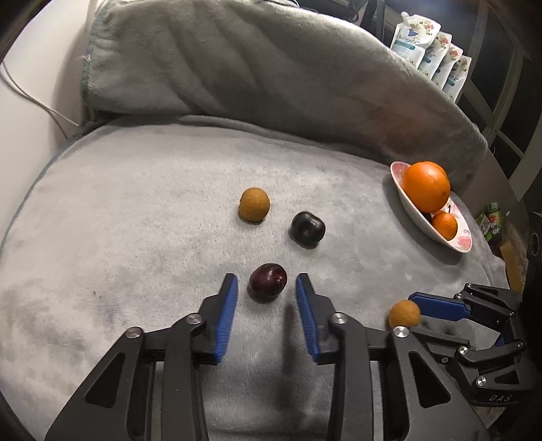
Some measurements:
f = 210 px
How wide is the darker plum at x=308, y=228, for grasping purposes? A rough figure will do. ~3 cm
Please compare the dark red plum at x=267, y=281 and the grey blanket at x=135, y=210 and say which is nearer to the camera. The dark red plum
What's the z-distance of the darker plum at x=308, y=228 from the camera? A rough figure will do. ~15 cm
